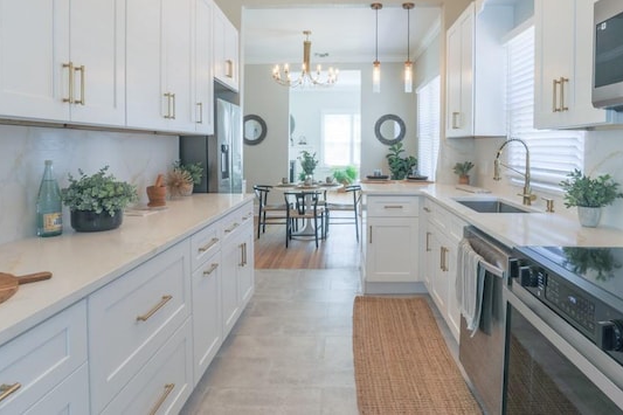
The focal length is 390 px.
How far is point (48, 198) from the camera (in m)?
1.638
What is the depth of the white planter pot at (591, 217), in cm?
181.3
